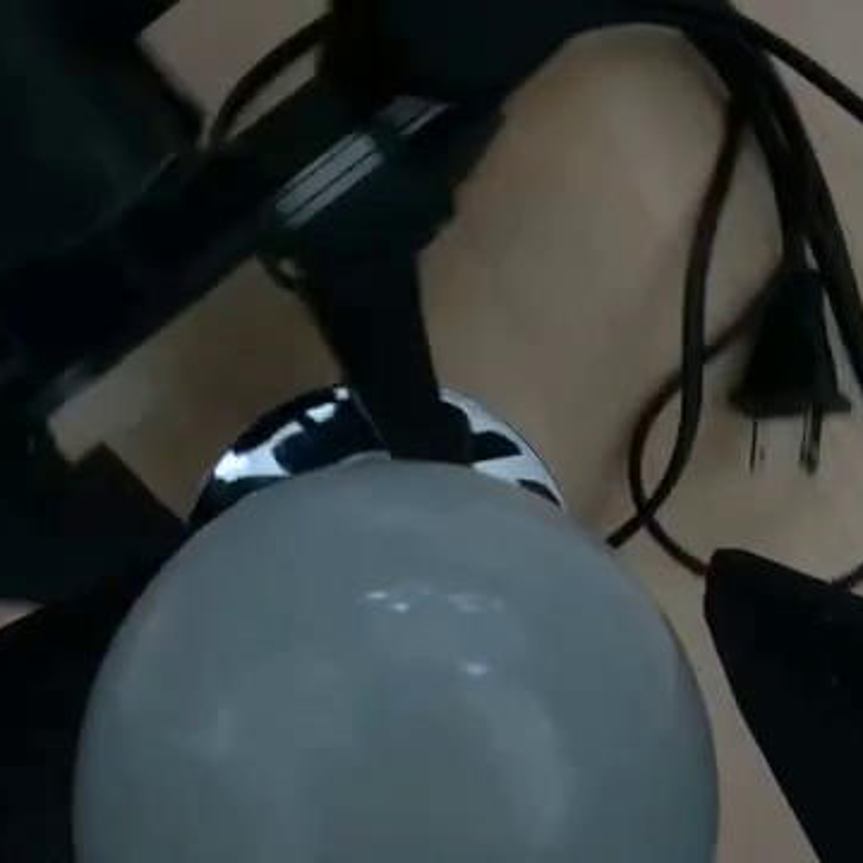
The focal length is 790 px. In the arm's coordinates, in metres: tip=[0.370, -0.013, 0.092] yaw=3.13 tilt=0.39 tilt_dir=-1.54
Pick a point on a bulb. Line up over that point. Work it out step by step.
Bulb: pixel (396, 672)
Going straight down, the gripper lands at: (453, 568)
Offset right in the image ≈ -0.008 m
Offset up in the image ≈ -0.002 m
Image right, in the arm's axes = (cos(yaw), sin(yaw)) = (cos(3.13), sin(3.13)) = (-1.000, 0.012)
Image up, in the arm's axes = (-sin(yaw), cos(yaw)) = (-0.012, -1.000)
Move = offset right × image right + offset up × image up = -0.008 × (-1.000, 0.012) + (-0.002) × (-0.012, -1.000) = (0.008, 0.002) m
New position = tip + move = (0.370, -0.013) + (0.008, 0.002) = (0.378, -0.011) m
Length of the move = √(0.008² + 0.002²) = 0.008 m
Lined up to begin with (within 0.02 m)? 0.008 < 0.02, so yes
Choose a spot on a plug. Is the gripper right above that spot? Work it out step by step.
Plug: pixel (804, 408)
Going straight down, the gripper lands at: (453, 568)
Offset right in the image ≈ 0.098 m
Offset up in the image ≈ 0.029 m
Image right, in the arm's axes = (cos(yaw), sin(yaw)) = (cos(3.13), sin(3.13)) = (-1.000, 0.012)
Image up, in the arm's axes = (-sin(yaw), cos(yaw)) = (-0.012, -1.000)
Move = offset right × image right + offset up × image up = 0.098 × (-1.000, 0.012) + 0.029 × (-0.012, -1.000) = (-0.098, -0.028) m
New position = tip + move = (0.370, -0.013) + (-0.098, -0.028) = (0.272, -0.041) m
Length of the move = √((-0.098)² + (-0.028)²) = 0.102 m
Lined up (within 0.02 m)? 0.102 ≥ 0.02, so no
